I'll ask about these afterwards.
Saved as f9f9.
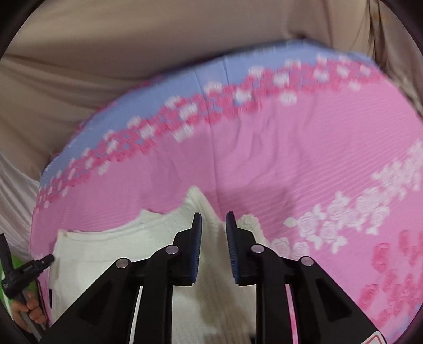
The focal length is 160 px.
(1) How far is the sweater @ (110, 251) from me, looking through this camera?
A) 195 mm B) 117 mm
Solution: A) 195 mm
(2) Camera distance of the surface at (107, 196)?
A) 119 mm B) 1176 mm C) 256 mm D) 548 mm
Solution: C) 256 mm
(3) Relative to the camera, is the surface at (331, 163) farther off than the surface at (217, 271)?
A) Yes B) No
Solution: A) Yes
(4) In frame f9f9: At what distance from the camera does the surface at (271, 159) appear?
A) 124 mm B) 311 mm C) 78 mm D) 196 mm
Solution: D) 196 mm
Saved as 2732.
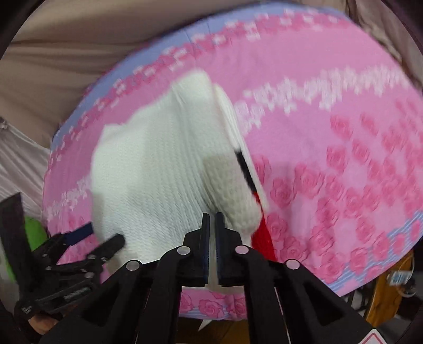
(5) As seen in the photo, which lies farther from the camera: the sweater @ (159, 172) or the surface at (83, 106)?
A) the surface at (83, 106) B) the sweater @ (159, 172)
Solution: A) the surface at (83, 106)
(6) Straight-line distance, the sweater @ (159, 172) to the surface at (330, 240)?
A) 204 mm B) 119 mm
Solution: A) 204 mm
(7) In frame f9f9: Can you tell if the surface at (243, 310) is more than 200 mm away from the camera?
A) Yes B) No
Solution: B) No
